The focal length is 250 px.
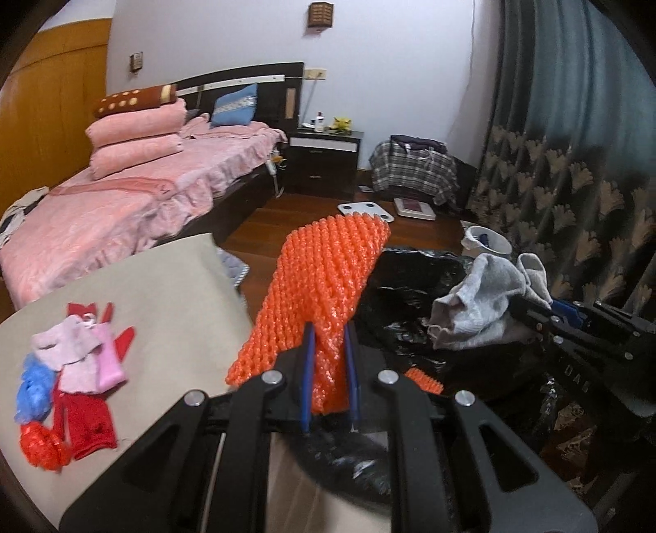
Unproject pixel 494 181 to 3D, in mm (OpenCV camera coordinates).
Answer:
(1081, -579, 1320)

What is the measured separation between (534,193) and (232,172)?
1.57 m

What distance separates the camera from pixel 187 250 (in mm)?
366

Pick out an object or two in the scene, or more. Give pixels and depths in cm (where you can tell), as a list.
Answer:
- orange foam net sleeve (324, 283)
- beige table (164, 287): 29.5 cm
- black bag (410, 287): 38.1 cm

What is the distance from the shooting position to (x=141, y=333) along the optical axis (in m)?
0.23

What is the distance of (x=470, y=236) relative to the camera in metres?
0.99

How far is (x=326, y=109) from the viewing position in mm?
1710

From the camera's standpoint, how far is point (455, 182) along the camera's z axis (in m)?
1.63

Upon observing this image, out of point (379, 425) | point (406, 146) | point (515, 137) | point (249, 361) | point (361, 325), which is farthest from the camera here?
point (406, 146)

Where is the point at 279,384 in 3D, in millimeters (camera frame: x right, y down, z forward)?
(-16, 36, 71)

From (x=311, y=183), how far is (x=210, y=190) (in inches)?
33.47

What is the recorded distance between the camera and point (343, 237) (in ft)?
0.58

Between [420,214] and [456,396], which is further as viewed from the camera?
[420,214]

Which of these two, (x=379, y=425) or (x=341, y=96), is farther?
(x=341, y=96)

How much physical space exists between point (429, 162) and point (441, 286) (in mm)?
1557

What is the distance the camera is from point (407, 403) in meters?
0.06

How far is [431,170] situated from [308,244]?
5.771ft

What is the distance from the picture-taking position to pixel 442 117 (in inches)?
61.28
